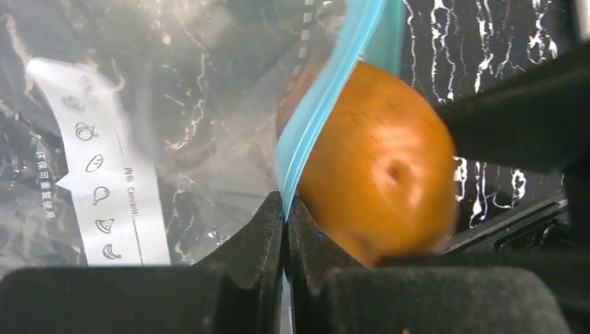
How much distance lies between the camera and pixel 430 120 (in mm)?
128

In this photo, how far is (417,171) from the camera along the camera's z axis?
123 millimetres

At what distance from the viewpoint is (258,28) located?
0.30 m

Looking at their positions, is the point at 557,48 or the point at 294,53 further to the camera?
the point at 557,48

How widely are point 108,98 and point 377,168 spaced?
8.80 inches

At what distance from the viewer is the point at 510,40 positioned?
41.9cm

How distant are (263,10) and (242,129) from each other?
98 mm

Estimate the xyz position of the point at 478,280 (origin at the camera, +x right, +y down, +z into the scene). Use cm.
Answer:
(1.6, 1.0, 3.3)

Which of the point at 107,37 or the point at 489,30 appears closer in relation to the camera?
the point at 107,37

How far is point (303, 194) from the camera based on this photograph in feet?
0.46

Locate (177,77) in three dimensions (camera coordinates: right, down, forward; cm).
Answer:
(-9.1, -6.9, 28.2)

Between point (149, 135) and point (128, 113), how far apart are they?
22 mm

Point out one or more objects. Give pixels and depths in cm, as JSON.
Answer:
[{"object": "white label", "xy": [100, 179], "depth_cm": 27.9}]

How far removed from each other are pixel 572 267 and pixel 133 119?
27.2 centimetres

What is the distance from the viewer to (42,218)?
269 mm

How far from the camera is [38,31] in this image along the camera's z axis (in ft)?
0.78

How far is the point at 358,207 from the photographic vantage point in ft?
0.41

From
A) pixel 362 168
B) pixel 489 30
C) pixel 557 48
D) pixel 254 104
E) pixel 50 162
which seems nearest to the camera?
pixel 362 168
